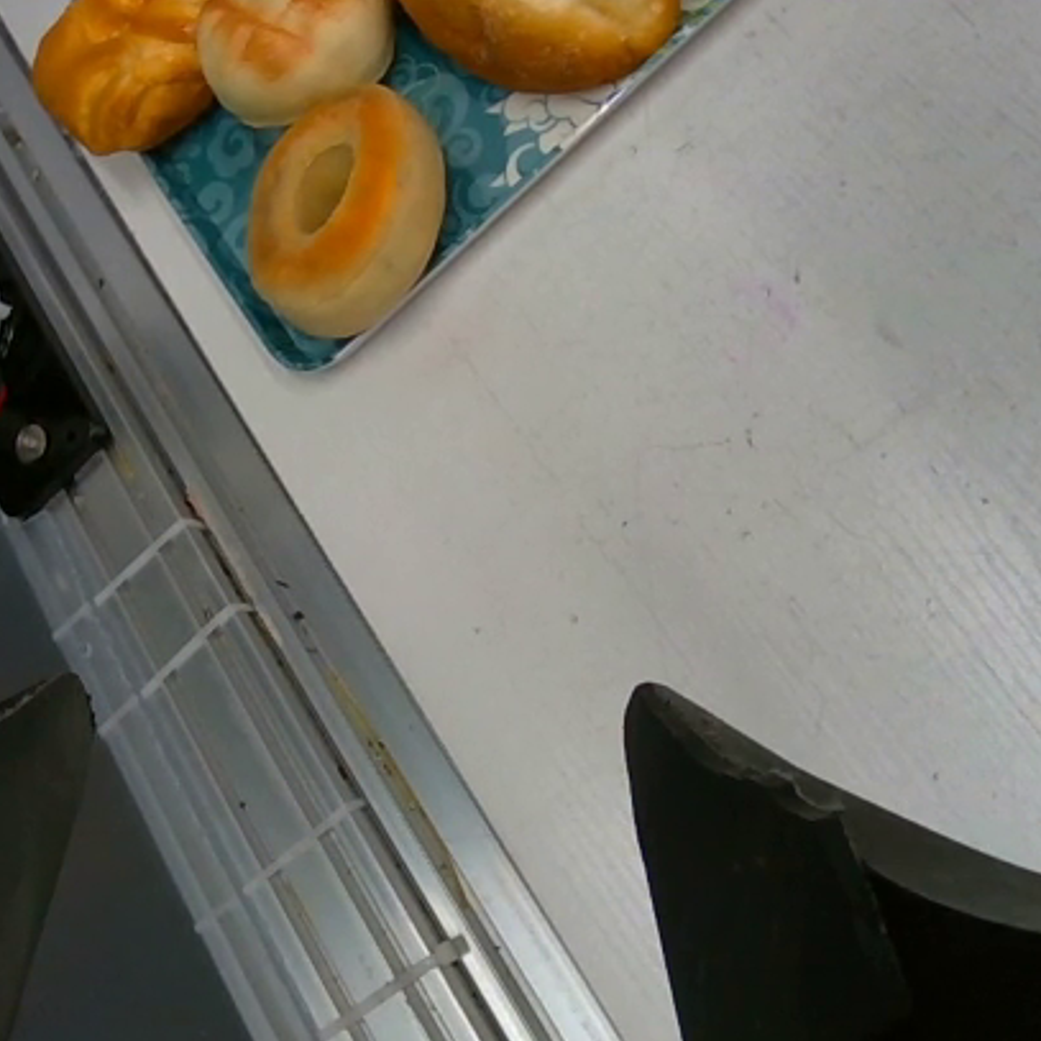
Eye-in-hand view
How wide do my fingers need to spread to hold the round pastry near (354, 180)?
approximately 87 mm
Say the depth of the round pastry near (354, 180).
approximately 371 mm
